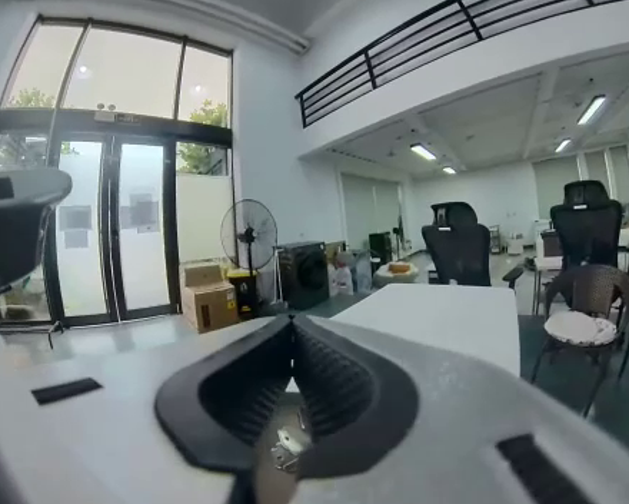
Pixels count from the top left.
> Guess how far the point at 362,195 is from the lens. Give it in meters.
It's 5.175 meters away.
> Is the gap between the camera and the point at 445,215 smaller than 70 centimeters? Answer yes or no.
No.
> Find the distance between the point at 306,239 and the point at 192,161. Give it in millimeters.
2272 millimeters or so.
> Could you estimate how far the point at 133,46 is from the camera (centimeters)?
Depth: 161.7 centimeters.
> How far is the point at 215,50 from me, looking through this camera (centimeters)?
248.4 centimeters, roughly.
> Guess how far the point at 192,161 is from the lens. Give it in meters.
Close to 2.613 meters.
